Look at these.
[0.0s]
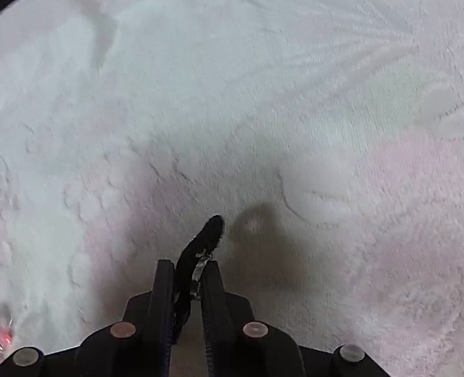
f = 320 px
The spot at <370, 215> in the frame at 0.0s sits 13.1 centimetres from the camera.
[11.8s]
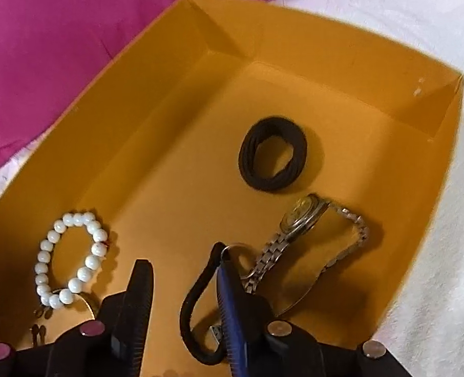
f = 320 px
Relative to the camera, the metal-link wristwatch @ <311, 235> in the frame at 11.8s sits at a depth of 16.9 centimetres.
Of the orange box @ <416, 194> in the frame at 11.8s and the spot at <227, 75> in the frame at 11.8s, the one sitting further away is the spot at <227, 75> in the frame at 11.8s.
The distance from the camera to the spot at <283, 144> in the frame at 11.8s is 19.6 centimetres.
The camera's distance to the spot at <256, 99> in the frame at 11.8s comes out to 21.9 centimetres.
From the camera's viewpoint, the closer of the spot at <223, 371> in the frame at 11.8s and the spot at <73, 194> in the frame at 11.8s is the spot at <223, 371> in the frame at 11.8s.
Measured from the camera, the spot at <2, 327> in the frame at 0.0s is 17.5 centimetres away.
